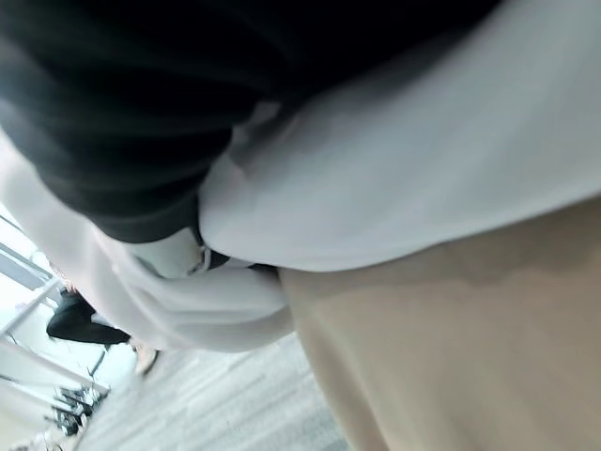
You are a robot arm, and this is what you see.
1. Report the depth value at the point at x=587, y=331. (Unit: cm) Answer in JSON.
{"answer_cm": 10.6}
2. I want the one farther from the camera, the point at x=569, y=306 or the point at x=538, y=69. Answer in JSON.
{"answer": "point at x=569, y=306"}
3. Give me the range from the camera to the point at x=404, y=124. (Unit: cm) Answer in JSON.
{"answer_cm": 10.2}
